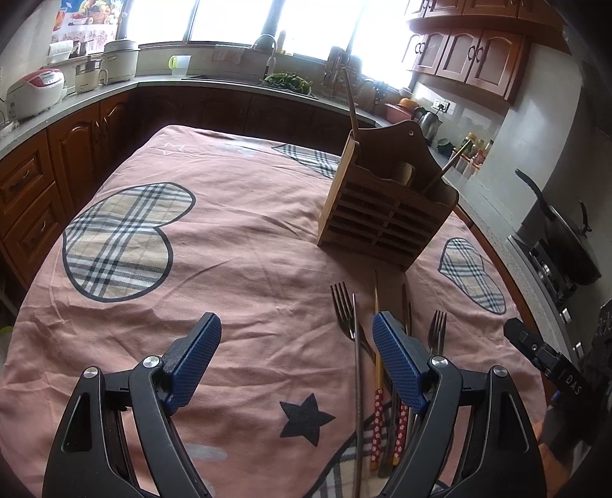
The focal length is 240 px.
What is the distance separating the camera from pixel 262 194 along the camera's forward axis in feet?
1.153

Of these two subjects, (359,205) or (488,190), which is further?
(488,190)

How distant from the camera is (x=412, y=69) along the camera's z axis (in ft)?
3.793

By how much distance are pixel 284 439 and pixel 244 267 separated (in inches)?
6.62

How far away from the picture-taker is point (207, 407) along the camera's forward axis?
0.135 metres

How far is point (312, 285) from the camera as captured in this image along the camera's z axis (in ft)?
0.824

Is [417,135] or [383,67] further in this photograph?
[383,67]

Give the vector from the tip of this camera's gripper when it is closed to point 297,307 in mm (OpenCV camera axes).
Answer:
(3, 19, 96)

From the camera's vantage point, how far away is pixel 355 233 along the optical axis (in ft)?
0.953

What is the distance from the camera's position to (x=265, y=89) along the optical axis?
102.8 centimetres

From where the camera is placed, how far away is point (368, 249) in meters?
0.303

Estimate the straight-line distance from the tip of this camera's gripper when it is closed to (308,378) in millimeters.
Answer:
85

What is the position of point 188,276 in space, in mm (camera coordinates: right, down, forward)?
(-103, 24, 212)

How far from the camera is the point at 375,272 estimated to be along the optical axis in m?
0.294

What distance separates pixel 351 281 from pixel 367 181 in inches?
4.57

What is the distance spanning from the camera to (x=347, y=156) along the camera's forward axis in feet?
0.818

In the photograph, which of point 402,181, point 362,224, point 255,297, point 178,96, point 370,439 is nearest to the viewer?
point 370,439

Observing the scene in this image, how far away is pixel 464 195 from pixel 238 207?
0.682m

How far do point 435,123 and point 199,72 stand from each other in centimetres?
169.6

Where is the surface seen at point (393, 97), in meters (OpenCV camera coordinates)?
(0.785, -1.221, 1.473)

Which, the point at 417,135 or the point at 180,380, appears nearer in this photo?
the point at 180,380

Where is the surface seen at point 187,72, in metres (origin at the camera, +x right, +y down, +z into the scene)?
(-0.799, -1.338, 1.252)

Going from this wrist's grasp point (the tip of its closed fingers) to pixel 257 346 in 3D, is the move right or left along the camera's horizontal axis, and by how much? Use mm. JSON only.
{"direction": "left", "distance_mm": 30}

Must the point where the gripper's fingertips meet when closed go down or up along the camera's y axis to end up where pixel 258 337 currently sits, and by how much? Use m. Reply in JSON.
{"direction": "down", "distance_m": 0.039}

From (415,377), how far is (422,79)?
2.302 metres

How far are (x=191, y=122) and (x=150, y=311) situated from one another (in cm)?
130.6

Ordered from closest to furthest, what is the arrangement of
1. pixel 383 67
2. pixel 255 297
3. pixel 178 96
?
1. pixel 255 297
2. pixel 178 96
3. pixel 383 67
